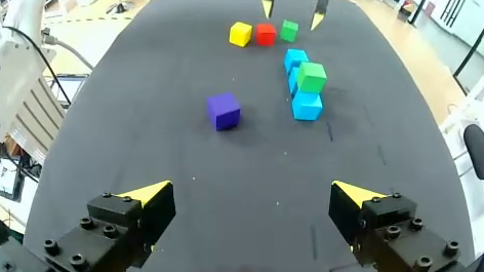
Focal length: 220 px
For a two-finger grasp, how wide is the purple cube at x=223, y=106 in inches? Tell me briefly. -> The purple cube at x=223, y=106: about 1.5 in.
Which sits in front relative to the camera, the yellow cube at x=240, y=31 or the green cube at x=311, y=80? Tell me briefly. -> That would be the green cube.
